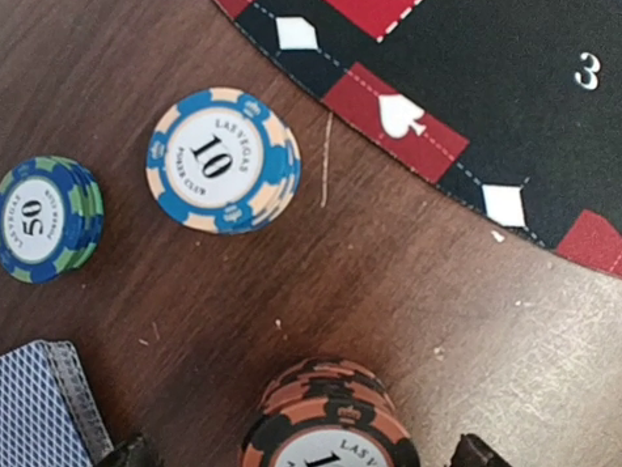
Compute the depth of the grey-blue-backed card deck near (x=18, y=431) in camera coordinates.
(1) 7 centimetres (2) 4 centimetres (3) 12 centimetres
Answer:
(3) 12 centimetres
Is the point at (x=549, y=47) more distant from the camera than 9 centimetres?
(1) No (2) Yes
Answer:
(2) Yes
Estimate the camera's range to the point at (x=185, y=134).
(1) 12 centimetres (2) 6 centimetres
Answer:
(1) 12 centimetres
Let me know whether the point at (x=119, y=412) is farther from the camera than 7 centimetres.
(1) Yes (2) No
Answer:
(1) Yes
Find the depth of the point at (x=208, y=121).
(1) 12 centimetres (2) 7 centimetres
Answer:
(1) 12 centimetres
Give me the range from the camera to the point at (x=266, y=156).
(1) 7 centimetres (2) 3 centimetres (3) 12 centimetres (4) 4 centimetres
Answer:
(3) 12 centimetres
Determine the distance from the grey-blue-backed card deck near (x=18, y=431) to the point at (x=537, y=181).
(1) 115 centimetres (2) 35 centimetres (3) 63 centimetres (4) 19 centimetres
Answer:
(4) 19 centimetres
